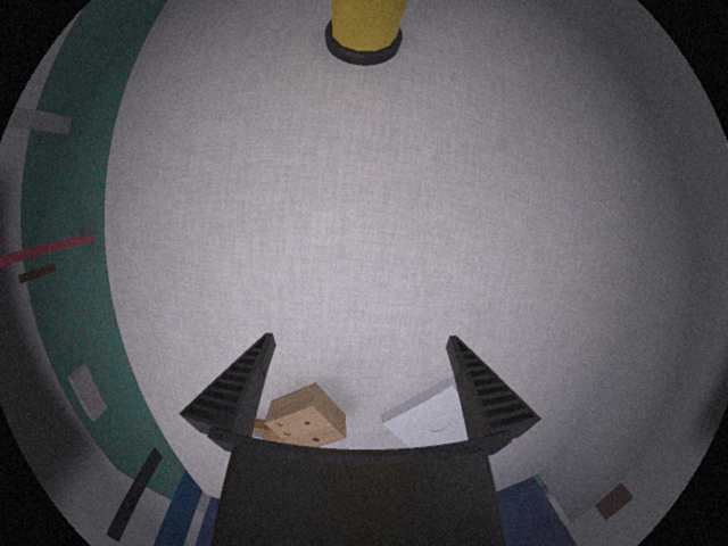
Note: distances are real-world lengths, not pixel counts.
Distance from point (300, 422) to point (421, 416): 17.0 cm
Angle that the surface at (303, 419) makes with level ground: 2°
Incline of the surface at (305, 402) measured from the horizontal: 89°
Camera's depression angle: 75°
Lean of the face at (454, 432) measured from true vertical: 90°
